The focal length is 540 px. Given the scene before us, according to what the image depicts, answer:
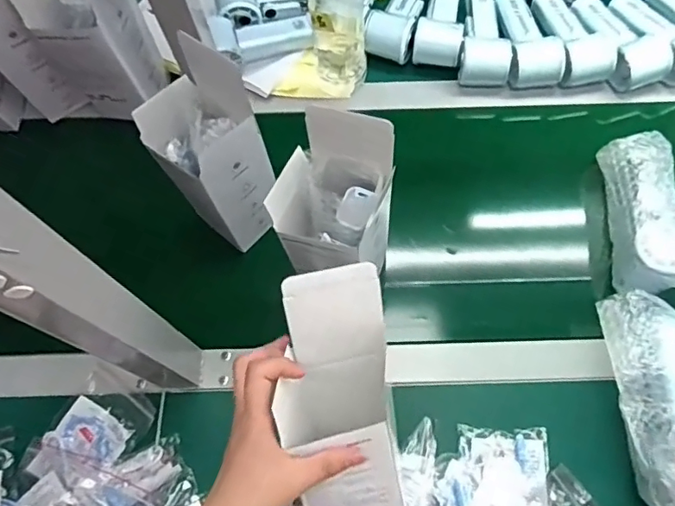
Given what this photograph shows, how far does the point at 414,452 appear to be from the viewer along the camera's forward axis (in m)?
0.517

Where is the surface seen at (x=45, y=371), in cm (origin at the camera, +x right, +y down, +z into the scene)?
(-30.5, 12.4, 59.3)

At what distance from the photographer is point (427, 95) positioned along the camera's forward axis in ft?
2.281

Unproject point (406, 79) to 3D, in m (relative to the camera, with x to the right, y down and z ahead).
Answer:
(0.092, -0.229, 0.708)

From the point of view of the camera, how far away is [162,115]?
49.0 cm

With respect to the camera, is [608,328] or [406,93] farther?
[406,93]

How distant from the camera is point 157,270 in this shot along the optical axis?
68.1 centimetres

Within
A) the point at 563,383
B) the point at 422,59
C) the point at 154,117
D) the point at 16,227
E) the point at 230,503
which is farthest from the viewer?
the point at 422,59

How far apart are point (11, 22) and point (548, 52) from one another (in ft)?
1.924

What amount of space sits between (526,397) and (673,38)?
1.598ft

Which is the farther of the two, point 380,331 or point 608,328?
point 608,328

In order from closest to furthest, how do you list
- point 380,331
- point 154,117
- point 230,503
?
point 230,503, point 380,331, point 154,117

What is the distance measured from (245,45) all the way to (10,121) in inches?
11.84

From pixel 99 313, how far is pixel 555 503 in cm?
42.7

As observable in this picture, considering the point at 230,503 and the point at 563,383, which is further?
the point at 563,383

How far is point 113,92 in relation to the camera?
65.3 cm

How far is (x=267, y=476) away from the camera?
0.362m

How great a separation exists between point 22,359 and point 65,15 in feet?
1.185

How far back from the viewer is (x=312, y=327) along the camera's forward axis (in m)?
0.400

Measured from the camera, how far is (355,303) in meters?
0.398

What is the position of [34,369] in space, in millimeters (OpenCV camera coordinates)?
(-317, 121, 593)

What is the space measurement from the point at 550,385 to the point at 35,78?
66.7 cm

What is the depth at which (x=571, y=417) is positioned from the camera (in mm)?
533
